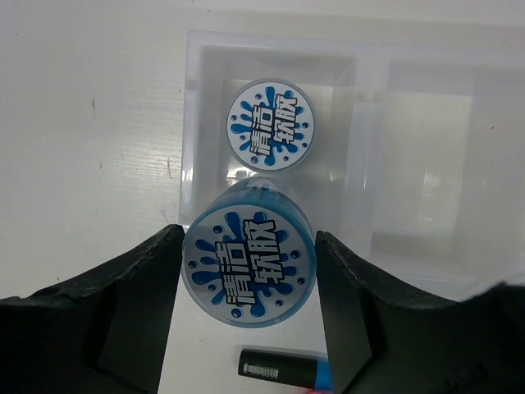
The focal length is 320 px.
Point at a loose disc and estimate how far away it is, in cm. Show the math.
Pixel: (268, 125)
Edge pixels: (271, 80), (271, 171)
Apparent span = 171 - 80 = 91 px
True span ≈ 6.0 cm
Distance = focal length * true span / apparent span = 320 * 6.0 / 91 = 21.1 cm
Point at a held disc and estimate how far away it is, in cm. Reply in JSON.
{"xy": [248, 280], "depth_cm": 14.5}
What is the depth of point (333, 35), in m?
0.275
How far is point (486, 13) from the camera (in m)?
0.268
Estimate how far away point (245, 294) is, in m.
0.146
